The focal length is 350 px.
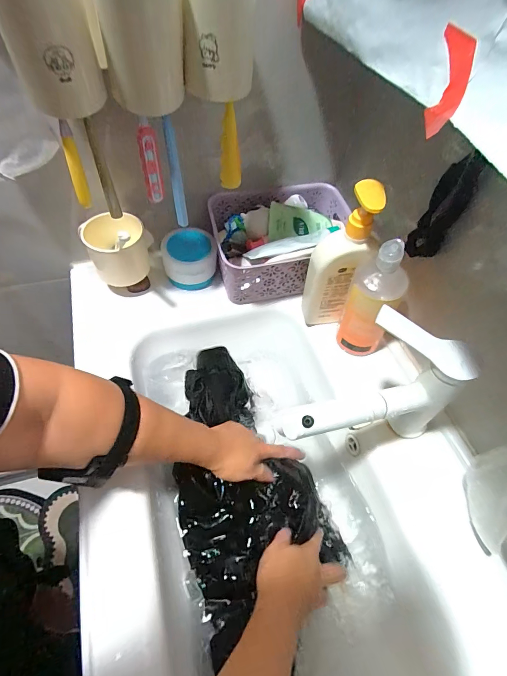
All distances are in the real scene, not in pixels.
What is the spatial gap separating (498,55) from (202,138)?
0.301 metres

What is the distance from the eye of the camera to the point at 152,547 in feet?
1.324

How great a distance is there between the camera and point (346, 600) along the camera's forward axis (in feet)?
1.430

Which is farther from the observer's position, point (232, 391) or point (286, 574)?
point (232, 391)

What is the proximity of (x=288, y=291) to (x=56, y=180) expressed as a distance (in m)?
0.365

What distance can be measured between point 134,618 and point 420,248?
0.536 meters

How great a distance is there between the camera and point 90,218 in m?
0.510

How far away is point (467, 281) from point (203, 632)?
1.695 feet

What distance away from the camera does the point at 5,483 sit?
1.143 m

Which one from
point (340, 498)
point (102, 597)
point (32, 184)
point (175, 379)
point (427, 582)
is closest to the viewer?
point (102, 597)

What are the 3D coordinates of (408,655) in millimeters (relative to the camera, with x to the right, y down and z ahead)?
(166, 339, 374)

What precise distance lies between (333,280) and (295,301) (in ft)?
0.403

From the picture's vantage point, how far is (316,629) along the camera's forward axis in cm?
41.5

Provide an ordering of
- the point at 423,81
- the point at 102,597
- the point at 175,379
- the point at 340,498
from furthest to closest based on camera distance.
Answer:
the point at 175,379 → the point at 340,498 → the point at 102,597 → the point at 423,81

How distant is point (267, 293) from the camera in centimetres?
58.6

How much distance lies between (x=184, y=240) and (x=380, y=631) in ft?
1.924

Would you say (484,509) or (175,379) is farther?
(175,379)

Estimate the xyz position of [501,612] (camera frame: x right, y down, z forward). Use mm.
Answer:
(264, 292, 373)

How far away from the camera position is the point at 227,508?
46.8 cm

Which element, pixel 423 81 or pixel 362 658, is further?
pixel 362 658

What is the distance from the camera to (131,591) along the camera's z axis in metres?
0.373

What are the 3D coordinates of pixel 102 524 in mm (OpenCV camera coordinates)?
(-166, 205, 386)

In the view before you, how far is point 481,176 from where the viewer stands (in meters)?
0.360
